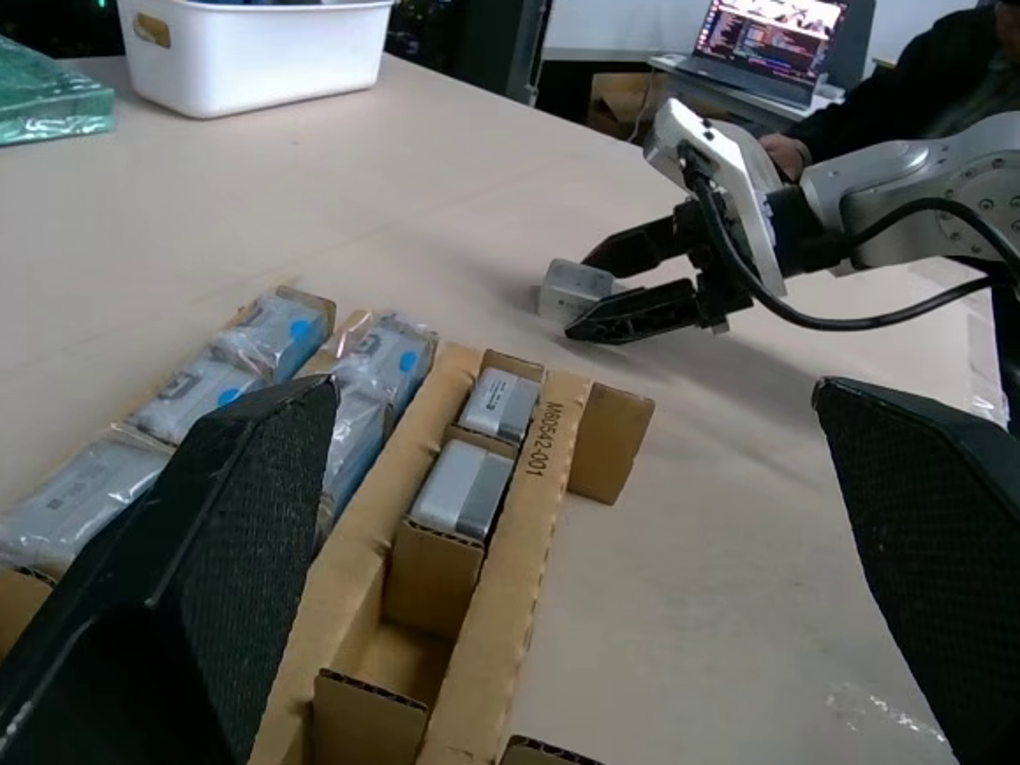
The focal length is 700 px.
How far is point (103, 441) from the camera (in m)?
0.195
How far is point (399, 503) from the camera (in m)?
0.205
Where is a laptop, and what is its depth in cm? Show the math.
Pixel: (768, 34)
Edge pixels: (706, 18), (829, 57)
Size in pixels = sqrt((829 - 706)^2 + (57 - 18)^2) = 129 px
Physical size ≈ 27.0 cm
Depth = focal length * physical size / size in pixels = 700 * 27.0 / 129 = 146.5 cm
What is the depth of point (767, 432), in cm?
34.3
